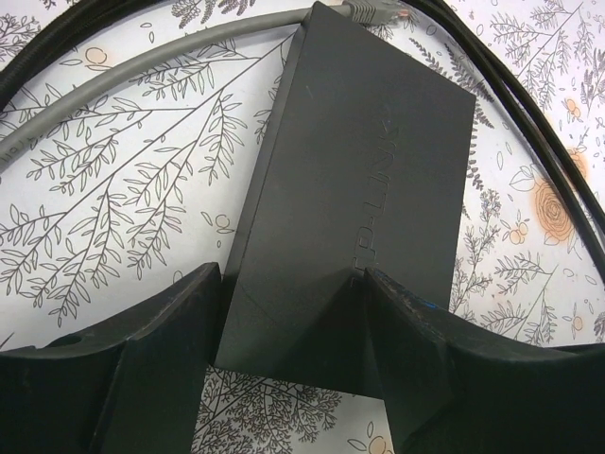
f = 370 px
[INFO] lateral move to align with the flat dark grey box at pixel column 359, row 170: Right by 2.9 cm
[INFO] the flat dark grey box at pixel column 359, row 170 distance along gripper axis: 4.1 cm
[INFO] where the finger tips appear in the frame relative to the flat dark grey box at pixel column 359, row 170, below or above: Below
